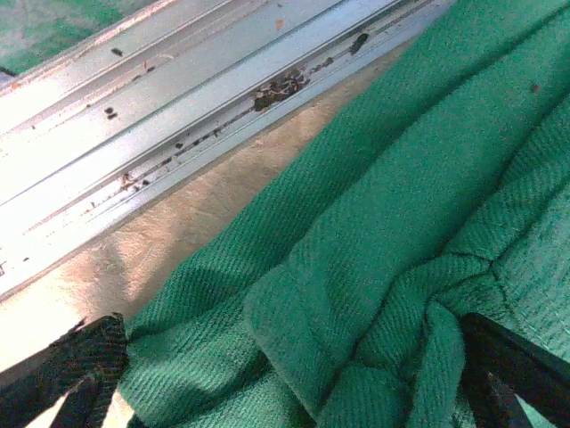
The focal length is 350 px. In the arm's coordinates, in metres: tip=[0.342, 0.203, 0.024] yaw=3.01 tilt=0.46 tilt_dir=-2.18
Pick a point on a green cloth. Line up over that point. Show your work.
Green cloth: at (420, 214)
Going straight down, the gripper lands at: (289, 335)
Error right in the picture: about 0.037 m
Error up in the picture: about 0.032 m
Picture right, in the arm's axes = (cos(yaw), sin(yaw)) = (cos(3.01), sin(3.01)) = (-0.991, 0.131)
Picture up, in the arm's axes = (-sin(yaw), cos(yaw)) = (-0.131, -0.991)
Move = error right * picture right + error up * picture up = 0.037 * (-0.991, 0.131) + 0.032 * (-0.131, -0.991) = (-0.041, -0.027) m
Target = tip + move = (0.342, 0.203) + (-0.041, -0.027) = (0.301, 0.176) m
Length of the move = sqrt((-0.041)^2 + (-0.027)^2) = 0.049 m
Already lined up (within 0.02 m)? 0.049 >= 0.02, so no
